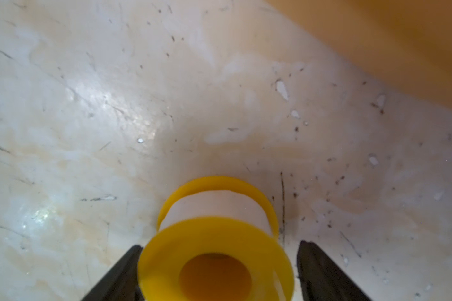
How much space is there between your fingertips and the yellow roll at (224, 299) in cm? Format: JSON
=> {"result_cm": 1.5}
